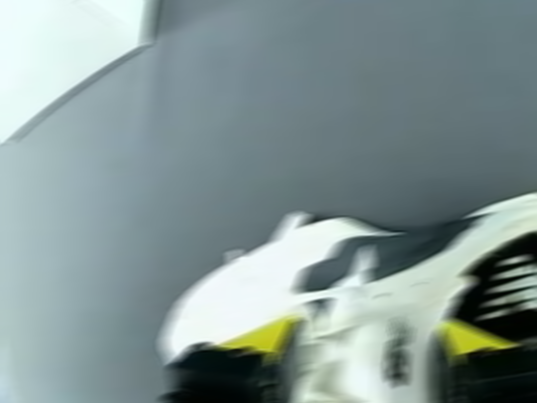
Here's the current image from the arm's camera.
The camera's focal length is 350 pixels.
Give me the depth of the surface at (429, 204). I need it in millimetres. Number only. 192
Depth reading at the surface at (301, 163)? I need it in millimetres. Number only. 230
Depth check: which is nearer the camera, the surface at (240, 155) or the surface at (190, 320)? surface at (190, 320)
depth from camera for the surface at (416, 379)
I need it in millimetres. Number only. 92
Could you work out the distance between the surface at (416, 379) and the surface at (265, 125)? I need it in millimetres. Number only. 193
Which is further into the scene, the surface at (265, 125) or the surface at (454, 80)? surface at (265, 125)
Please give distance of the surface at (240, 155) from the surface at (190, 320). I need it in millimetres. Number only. 118
